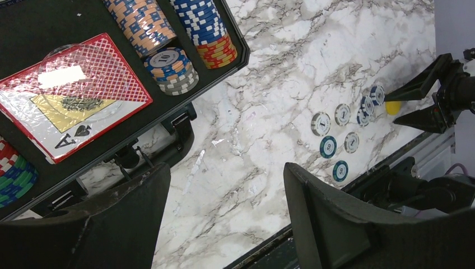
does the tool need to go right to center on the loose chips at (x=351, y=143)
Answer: Yep.
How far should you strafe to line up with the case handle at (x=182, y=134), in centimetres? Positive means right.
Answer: -5.4
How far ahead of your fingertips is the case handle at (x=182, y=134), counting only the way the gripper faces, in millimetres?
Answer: 89
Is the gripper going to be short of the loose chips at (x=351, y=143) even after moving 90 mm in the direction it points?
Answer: Yep.
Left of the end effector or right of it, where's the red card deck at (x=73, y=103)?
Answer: left
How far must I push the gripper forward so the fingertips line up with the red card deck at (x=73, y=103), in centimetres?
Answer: 5.7
